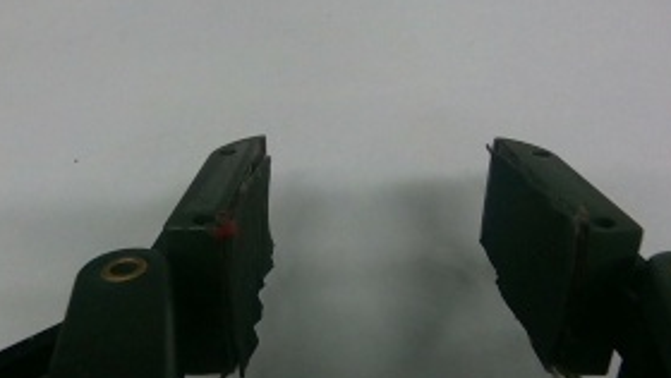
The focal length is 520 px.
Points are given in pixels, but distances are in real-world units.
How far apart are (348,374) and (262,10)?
0.112 m

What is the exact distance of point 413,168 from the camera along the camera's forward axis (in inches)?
5.15

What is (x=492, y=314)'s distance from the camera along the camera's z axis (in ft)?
0.367

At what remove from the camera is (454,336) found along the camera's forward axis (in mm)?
110

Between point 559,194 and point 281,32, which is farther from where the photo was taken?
point 281,32

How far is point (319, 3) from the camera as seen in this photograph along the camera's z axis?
16.3 centimetres

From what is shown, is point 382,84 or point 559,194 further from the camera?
point 382,84

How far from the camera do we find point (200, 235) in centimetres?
7.0

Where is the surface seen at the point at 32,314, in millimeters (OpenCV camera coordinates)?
(-65, 27, 112)

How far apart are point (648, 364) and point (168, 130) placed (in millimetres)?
118

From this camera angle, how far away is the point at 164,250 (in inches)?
2.80

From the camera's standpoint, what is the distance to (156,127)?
0.140 m

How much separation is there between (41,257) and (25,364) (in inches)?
2.65

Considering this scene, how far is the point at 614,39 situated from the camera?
151 millimetres

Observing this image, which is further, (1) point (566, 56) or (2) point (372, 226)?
(1) point (566, 56)

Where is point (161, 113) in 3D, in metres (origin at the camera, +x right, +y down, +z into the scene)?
(-0.048, -0.021, 0.142)

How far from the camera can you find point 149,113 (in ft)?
0.467

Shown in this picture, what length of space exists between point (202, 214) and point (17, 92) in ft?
0.361

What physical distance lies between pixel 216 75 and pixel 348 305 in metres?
0.077

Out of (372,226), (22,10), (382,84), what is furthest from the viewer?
(22,10)

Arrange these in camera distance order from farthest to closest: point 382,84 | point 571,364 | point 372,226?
point 382,84, point 372,226, point 571,364

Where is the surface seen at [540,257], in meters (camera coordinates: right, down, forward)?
(0.031, 0.010, 0.079)

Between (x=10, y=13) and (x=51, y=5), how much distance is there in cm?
1.3
